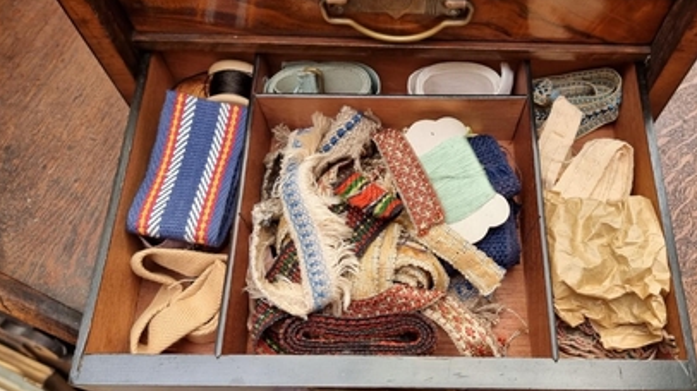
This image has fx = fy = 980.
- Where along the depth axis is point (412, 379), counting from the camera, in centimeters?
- 40.1 cm
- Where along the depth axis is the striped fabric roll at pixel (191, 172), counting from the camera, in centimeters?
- 46.9 cm
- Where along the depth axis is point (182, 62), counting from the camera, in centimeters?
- 50.1 cm
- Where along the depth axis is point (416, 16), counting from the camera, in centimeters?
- 45.6 cm
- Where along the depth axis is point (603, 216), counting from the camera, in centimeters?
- 45.9 cm
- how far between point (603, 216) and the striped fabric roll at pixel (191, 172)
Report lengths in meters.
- 0.197 m
